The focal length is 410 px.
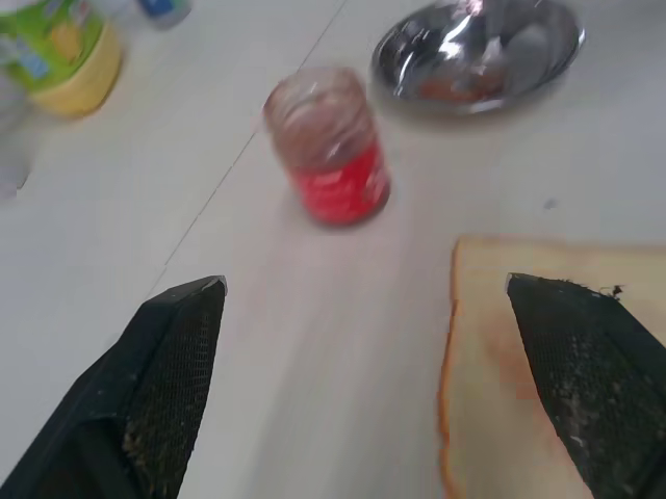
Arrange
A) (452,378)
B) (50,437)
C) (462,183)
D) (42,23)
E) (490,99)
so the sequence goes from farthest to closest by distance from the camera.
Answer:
(42,23) → (490,99) → (462,183) → (452,378) → (50,437)

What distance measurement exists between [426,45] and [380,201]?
0.529ft

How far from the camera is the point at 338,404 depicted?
19.3 centimetres

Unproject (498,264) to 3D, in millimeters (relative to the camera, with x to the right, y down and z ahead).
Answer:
(80, 6, 198)

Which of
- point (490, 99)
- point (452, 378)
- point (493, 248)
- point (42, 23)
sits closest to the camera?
point (452, 378)

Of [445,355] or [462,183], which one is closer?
[445,355]

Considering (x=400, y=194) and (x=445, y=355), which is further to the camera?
(x=400, y=194)

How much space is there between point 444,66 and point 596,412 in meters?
0.301

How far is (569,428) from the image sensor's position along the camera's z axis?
7.6 cm

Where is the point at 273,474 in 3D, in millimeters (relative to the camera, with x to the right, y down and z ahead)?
(-27, 100, 183)

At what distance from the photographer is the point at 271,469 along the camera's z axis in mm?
184

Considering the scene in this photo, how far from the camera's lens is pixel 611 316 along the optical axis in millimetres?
71

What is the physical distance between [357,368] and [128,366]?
150mm

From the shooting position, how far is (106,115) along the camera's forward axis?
42.7 cm

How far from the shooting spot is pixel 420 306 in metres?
0.209

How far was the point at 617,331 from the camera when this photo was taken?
0.221 feet

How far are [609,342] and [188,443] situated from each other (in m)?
0.076

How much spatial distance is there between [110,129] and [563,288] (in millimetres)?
443

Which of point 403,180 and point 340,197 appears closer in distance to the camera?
point 340,197

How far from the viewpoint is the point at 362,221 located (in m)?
0.251

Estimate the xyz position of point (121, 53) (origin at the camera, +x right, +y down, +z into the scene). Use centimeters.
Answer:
(-27.0, -25.4, 51.7)

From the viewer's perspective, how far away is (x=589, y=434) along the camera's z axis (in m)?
0.071

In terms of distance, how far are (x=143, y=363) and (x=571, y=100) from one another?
29.4 centimetres
